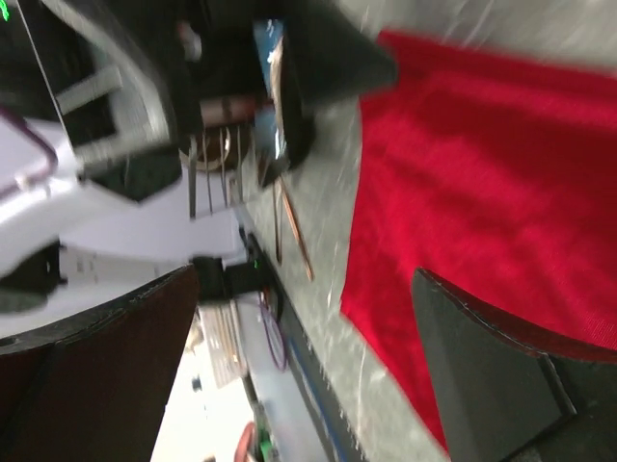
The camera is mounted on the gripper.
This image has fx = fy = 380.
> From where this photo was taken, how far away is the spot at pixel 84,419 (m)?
around 0.078 m
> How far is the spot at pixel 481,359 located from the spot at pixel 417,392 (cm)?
around 20.6 cm
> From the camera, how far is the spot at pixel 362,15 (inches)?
around 10.6 in
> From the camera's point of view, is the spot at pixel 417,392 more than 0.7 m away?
no
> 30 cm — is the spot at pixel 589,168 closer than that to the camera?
yes
